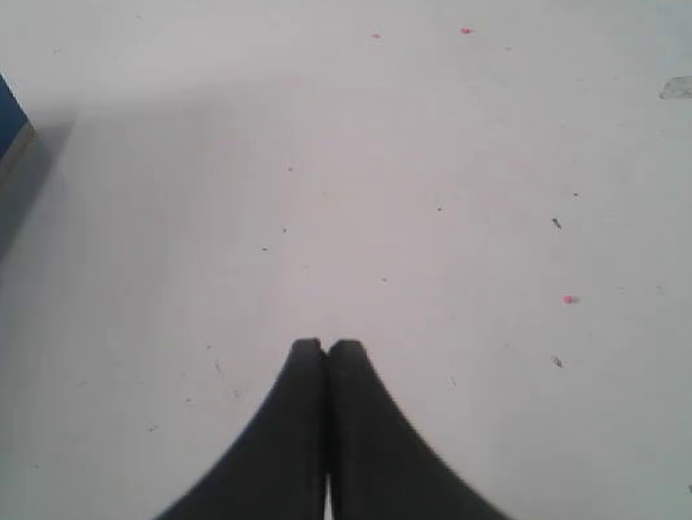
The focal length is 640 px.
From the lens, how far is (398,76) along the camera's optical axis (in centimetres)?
41.1

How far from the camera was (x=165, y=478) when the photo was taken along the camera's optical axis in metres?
0.249

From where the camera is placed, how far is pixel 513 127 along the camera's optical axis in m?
0.359

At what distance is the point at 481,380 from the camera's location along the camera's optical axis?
0.257 metres

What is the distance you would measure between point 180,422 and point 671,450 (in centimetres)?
18.0

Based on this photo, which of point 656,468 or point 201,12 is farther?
point 201,12

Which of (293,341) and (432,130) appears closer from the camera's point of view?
(293,341)

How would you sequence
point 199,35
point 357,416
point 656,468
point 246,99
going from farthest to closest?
point 199,35
point 246,99
point 656,468
point 357,416

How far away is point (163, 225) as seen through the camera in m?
0.346

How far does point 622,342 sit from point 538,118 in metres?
0.150

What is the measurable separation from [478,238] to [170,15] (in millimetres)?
363

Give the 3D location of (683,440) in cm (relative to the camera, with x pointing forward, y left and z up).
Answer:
(23.2, -11.5, -6.1)

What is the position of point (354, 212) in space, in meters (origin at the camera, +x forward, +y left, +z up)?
(0.331, -0.004, 0.025)

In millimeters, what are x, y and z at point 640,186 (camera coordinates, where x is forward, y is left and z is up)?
(315, -141, 36)

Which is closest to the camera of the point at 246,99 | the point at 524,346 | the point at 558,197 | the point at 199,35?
the point at 524,346

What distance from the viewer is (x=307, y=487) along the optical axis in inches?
2.89

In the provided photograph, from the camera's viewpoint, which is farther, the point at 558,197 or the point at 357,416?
the point at 558,197

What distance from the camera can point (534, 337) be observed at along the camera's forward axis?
267 millimetres

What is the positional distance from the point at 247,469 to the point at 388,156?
29.6cm

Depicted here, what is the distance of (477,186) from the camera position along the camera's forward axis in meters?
0.331

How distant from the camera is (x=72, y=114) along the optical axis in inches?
17.31

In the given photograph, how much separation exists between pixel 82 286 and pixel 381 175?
0.544 feet

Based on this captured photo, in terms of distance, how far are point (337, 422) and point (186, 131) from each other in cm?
34.7
